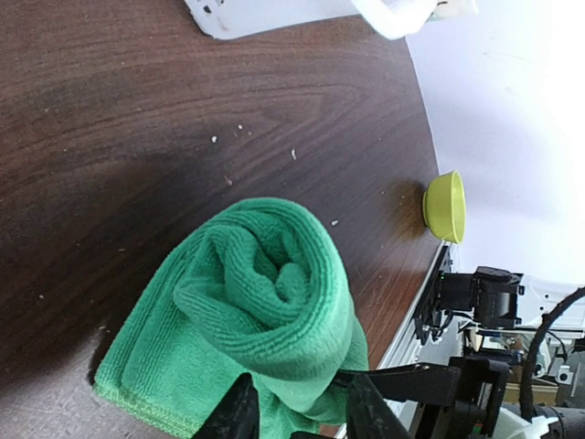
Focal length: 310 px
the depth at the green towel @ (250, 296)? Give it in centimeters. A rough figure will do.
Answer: 11
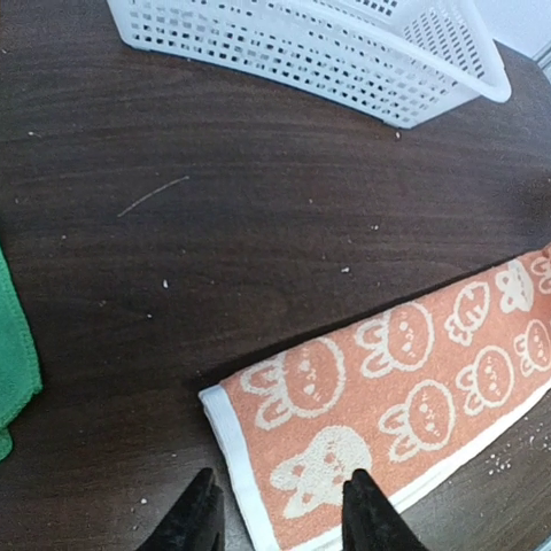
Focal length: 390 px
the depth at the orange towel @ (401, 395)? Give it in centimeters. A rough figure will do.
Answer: 24
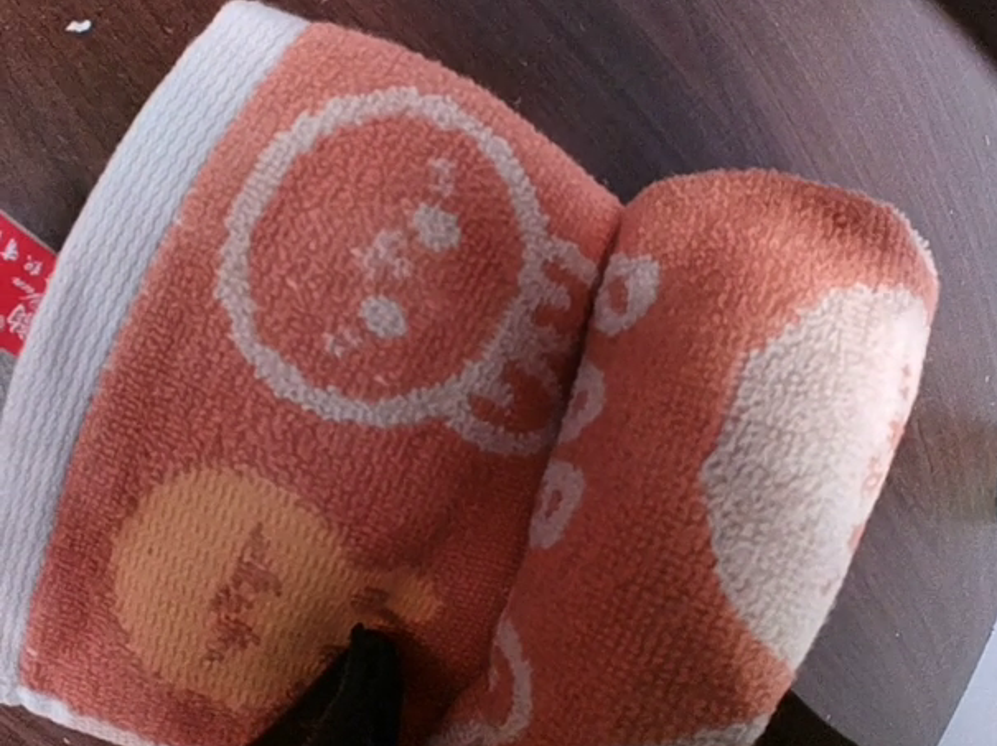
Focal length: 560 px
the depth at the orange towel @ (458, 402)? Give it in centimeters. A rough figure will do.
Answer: 8
